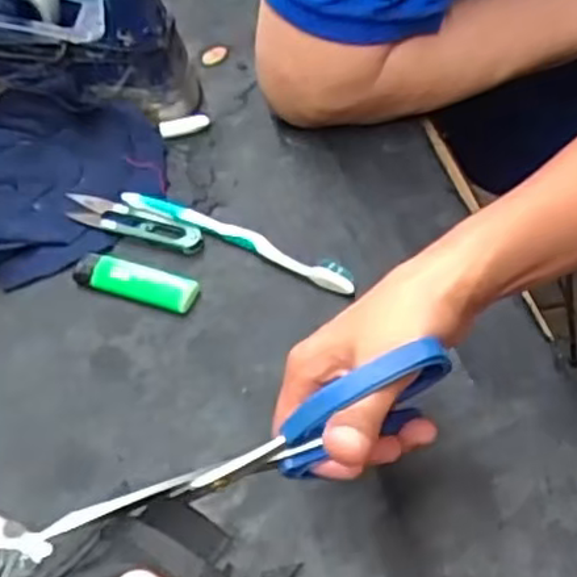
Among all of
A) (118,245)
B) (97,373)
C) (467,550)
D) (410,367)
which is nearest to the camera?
(410,367)

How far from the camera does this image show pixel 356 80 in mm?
529

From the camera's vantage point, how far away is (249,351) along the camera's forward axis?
1.620 feet

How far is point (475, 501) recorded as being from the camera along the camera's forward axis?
0.419 m

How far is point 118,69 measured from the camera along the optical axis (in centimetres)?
57.8

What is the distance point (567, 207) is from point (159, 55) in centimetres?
33.6

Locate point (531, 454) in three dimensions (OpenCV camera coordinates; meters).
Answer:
(0.137, 0.093, 0.431)

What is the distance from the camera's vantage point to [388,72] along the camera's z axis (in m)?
0.533

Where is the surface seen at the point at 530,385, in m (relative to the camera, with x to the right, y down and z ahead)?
(0.143, 0.058, 0.452)

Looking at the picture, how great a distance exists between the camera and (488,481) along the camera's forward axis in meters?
0.424

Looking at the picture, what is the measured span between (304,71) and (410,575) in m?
0.325

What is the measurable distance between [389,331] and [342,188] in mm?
238

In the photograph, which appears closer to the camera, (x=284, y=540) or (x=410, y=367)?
(x=410, y=367)

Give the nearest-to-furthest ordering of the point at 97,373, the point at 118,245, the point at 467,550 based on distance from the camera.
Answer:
the point at 467,550
the point at 97,373
the point at 118,245

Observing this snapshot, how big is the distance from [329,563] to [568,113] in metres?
0.521

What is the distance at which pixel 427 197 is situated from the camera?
55.0cm

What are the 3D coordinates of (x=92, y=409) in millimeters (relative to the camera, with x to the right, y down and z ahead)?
(-113, 71, 488)

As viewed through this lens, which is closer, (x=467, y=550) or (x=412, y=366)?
(x=412, y=366)

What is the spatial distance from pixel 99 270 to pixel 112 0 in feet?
0.584

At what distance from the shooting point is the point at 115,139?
1.960 feet

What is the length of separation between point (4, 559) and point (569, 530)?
292 millimetres

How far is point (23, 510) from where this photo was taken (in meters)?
0.451

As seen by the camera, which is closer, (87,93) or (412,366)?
(412,366)
